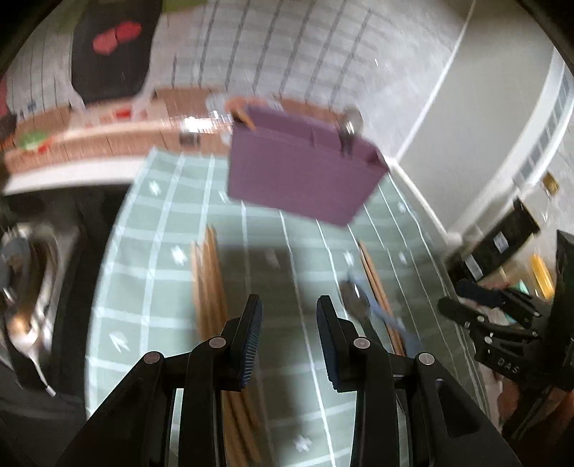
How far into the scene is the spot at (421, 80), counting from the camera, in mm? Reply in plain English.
From where the picture was taken, the spot at (421, 80) is about 253 millimeters away.
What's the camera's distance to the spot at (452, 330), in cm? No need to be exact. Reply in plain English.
In this image, the depth of the spot at (452, 330) is roughly 24 centimeters.
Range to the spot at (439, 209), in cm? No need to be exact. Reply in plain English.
The distance from the camera to the spot at (439, 209) is 30 centimeters.
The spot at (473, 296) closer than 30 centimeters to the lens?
Yes.
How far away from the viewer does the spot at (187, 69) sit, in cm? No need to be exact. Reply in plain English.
In camera coordinates, the spot at (187, 69) has a depth of 21 centimeters.
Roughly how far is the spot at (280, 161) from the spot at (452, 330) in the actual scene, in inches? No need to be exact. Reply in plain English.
The vector from the spot at (280, 161) to the spot at (452, 330) has a length of 13 inches.
